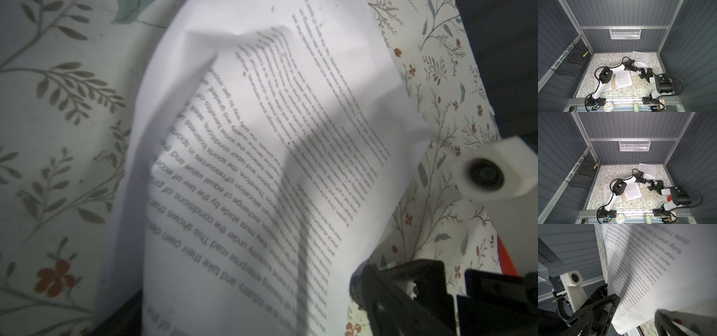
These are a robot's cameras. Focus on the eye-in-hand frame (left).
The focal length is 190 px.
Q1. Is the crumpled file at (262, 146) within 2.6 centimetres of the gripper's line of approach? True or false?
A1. false

